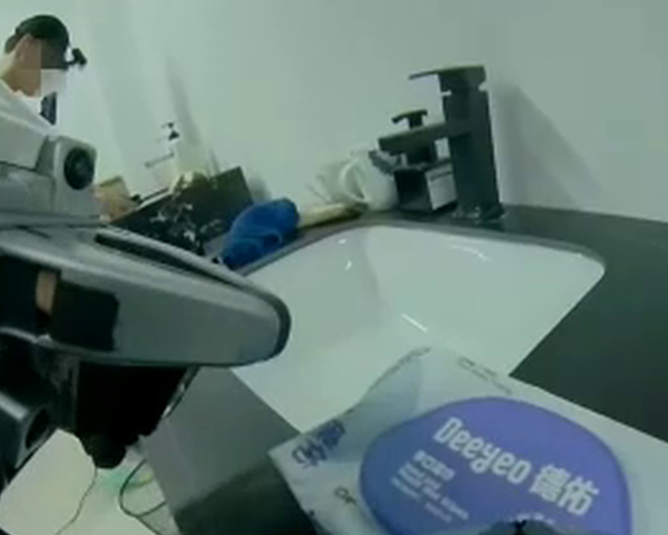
depth of the spot at pixel x=239, y=464
In cm, please. Roughly is fine.
approx. 21 cm

Is the spot at pixel x=490, y=464 set back farther from the camera than the spot at pixel x=326, y=113? Yes or no?
no

What is the depth value of the spot at pixel x=392, y=464? In cm, please. Roughly is fine.
approx. 13 cm

I'd like to know which is nearer the camera: the spot at pixel x=490, y=264 or the spot at pixel x=310, y=142.
the spot at pixel x=490, y=264

Please report the distance between the lens and the spot at pixel x=395, y=262. In cm, please. Roughly is fine.
approx. 56 cm

The spot at pixel x=490, y=464 from the spot at pixel x=326, y=113, distance? In cm, please. Roughly is fine.
approx. 73 cm

How far is the spot at pixel x=239, y=464 located from the spot at pixel x=392, y=464? In cm, please. Roughly is fine.
approx. 11 cm

